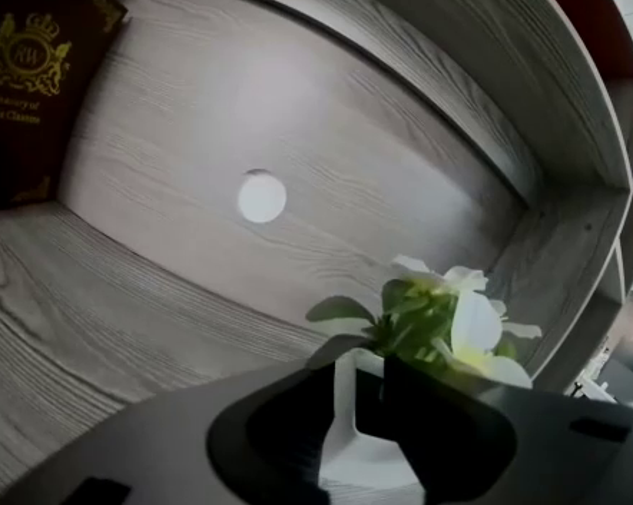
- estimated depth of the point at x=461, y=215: 21 cm
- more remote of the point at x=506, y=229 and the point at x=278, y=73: the point at x=506, y=229
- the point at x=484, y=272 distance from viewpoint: 24 cm
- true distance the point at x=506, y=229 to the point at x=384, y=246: 18 cm
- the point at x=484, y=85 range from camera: 14 cm
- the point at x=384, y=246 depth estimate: 22 cm
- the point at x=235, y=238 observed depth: 21 cm
